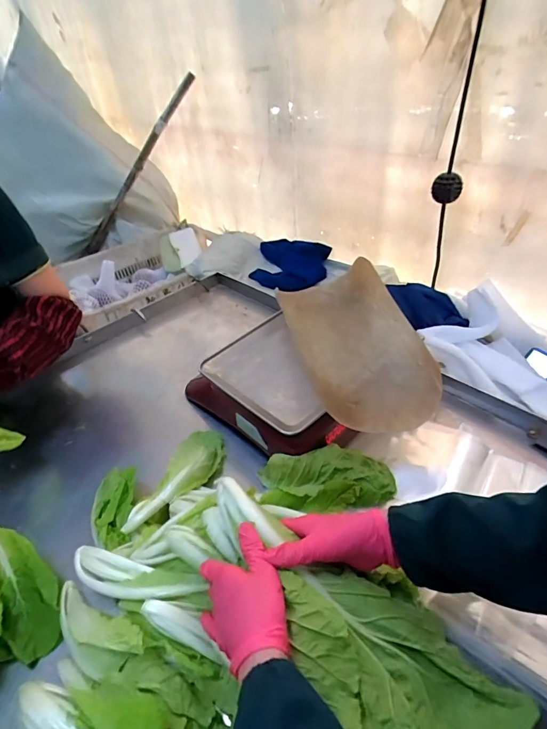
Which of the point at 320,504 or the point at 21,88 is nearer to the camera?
the point at 320,504

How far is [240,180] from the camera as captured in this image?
53.13 inches

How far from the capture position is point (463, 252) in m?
0.91

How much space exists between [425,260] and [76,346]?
2.839 feet

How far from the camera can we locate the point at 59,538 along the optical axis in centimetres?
61.8

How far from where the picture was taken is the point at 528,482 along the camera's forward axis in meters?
0.59

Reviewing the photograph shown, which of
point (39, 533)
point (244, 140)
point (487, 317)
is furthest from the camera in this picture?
point (244, 140)

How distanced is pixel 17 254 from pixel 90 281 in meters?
0.70

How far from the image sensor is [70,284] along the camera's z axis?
1317mm

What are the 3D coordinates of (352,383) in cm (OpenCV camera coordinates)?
(12.4, 3.1, 62.1)

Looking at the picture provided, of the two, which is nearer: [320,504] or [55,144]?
[320,504]

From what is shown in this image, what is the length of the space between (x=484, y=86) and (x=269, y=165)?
582mm

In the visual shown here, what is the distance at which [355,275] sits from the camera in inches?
29.88

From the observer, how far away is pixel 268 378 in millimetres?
677

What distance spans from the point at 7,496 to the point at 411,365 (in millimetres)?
700

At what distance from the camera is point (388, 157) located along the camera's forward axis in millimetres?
910

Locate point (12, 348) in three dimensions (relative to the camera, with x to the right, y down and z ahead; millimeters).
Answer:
(-433, -27, 658)

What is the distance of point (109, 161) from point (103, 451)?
4.110 feet

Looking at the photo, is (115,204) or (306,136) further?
(115,204)

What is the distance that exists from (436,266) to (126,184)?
114.4cm

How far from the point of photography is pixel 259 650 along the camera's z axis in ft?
1.05

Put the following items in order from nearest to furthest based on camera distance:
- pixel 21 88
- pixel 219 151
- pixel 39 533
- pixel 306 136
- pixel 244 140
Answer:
1. pixel 39 533
2. pixel 306 136
3. pixel 244 140
4. pixel 219 151
5. pixel 21 88

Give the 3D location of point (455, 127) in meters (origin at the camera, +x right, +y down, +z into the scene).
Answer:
(0.390, -0.511, 0.852)
